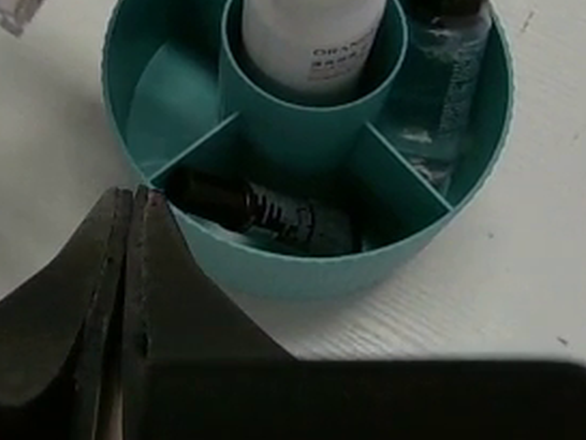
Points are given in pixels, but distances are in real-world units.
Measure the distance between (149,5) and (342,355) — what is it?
0.167m

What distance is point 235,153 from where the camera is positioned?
0.312m

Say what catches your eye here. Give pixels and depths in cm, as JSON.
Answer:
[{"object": "tub", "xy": [290, 271], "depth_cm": 29.5}]

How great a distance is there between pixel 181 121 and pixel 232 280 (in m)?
0.084

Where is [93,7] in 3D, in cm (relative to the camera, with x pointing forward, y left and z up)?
(40.6, 10.0, 10.6)

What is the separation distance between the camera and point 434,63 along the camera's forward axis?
0.313 metres

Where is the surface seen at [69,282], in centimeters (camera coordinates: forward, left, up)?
(9.8, 2.6, -0.7)

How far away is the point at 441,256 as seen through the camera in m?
0.388

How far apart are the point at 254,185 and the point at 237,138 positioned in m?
0.018

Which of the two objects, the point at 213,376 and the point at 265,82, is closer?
the point at 213,376

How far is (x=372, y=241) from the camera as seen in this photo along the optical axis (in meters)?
0.353

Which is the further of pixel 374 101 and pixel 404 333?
pixel 404 333

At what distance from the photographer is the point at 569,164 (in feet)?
1.337

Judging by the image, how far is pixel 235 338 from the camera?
0.276ft

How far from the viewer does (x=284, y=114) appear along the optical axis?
0.278 metres

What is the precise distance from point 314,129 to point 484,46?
7.4cm

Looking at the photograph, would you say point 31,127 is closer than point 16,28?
No

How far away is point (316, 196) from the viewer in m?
0.340
